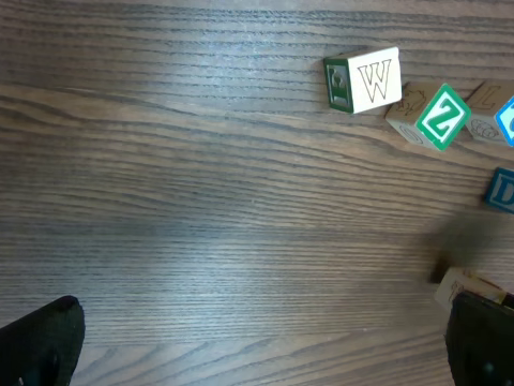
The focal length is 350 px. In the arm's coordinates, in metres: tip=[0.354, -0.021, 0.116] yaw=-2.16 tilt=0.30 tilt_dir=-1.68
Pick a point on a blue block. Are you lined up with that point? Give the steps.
Blue block: pixel (510, 186)
Going straight down, the gripper lands at: (203, 186)
Gap right in the image ≈ 0.224 m
Gap up in the image ≈ -0.011 m
Image right, in the arm's axes = (cos(yaw), sin(yaw)) = (cos(-2.16), sin(-2.16)) = (-0.556, -0.831)
Image up, in the arm's axes = (-sin(yaw), cos(yaw)) = (0.831, -0.556)
Move = gap right × image right + gap up × image up = 0.224 × (-0.556, -0.831) + (-0.011) × (0.831, -0.556) = (-0.134, -0.180) m
Goal = tip + move = (0.354, -0.021) + (-0.134, -0.180) = (0.220, -0.201) m
Length of the move = √((-0.134)² + (-0.180)²) = 0.224 m
Lined up (within 0.02 m)? 0.224 ≥ 0.02, so no
